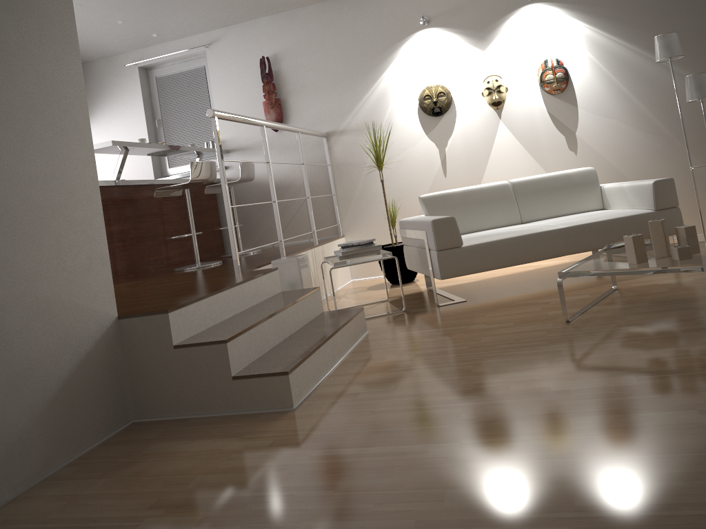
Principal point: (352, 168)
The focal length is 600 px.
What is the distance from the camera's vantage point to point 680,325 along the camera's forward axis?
8.74ft

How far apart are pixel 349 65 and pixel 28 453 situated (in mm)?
4533

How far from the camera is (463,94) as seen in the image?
569cm

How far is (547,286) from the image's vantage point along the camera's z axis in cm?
403

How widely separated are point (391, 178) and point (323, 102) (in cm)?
103

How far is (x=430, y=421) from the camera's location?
2038 mm

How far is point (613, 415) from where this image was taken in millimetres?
1849

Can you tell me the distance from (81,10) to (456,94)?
3444 mm

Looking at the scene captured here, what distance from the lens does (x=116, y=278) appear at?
4.58 m

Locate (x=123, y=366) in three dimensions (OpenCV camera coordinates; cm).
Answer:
(-99, 85, 259)

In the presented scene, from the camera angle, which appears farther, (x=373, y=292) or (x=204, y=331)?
(x=373, y=292)

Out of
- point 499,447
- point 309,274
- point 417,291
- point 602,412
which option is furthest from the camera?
point 417,291

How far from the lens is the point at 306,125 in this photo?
6.11 meters

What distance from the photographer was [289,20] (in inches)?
243

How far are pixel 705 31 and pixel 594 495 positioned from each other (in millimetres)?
4857

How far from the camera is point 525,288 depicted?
4.08 metres

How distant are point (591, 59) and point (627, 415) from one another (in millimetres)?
4163

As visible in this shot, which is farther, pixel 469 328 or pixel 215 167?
pixel 215 167

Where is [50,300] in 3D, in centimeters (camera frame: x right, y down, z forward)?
(-114, 50, 228)

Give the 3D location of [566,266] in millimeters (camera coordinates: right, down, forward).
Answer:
(1671, 770, 4729)

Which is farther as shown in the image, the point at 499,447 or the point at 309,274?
the point at 309,274

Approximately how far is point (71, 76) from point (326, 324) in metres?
1.75

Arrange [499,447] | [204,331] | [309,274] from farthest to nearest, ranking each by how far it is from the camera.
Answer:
[309,274]
[204,331]
[499,447]
